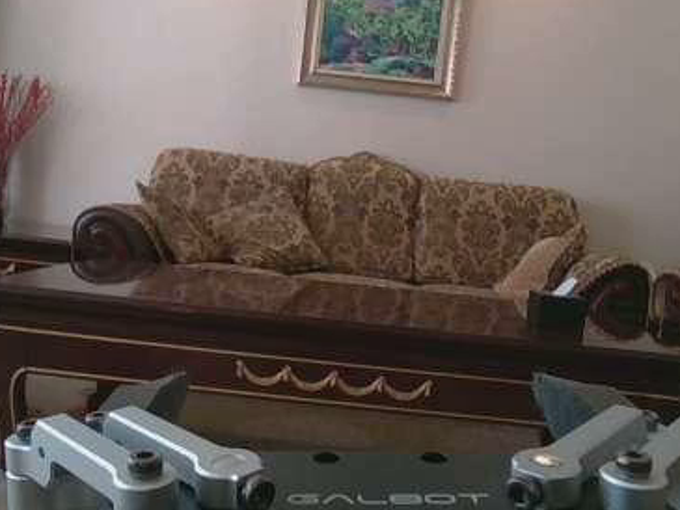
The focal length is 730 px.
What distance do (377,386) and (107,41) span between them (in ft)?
9.098

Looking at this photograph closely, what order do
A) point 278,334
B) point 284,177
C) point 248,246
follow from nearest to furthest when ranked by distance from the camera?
point 278,334
point 248,246
point 284,177

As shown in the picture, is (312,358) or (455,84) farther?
(455,84)

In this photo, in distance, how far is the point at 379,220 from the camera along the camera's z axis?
11.328 feet

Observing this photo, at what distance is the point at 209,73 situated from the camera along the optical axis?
12.218 feet

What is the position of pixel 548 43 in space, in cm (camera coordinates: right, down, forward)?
(106.8, -108.7, 370.3)

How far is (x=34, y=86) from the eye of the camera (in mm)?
3663

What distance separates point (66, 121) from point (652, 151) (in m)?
3.037

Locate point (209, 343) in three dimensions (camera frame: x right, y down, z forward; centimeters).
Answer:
(-30.4, 20.5, 170.4)

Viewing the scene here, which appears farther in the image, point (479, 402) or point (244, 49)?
point (244, 49)

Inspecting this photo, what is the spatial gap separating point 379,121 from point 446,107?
0.352 meters

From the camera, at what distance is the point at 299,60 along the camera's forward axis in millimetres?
3710

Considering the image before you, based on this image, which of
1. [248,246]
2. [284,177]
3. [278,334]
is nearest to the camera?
[278,334]

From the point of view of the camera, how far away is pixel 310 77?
3714 millimetres

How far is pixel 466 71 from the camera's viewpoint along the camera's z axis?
371.6 cm

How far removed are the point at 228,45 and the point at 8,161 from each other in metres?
1.255

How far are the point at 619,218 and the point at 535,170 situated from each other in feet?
1.631

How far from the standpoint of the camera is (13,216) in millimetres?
3762

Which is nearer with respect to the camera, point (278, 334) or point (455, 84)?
point (278, 334)

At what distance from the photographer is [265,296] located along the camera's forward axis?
1935 mm

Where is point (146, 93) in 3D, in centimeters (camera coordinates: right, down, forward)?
(-100.7, -83.9, 373.3)

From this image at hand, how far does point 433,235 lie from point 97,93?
1.877 metres

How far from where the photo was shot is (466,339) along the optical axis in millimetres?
1674
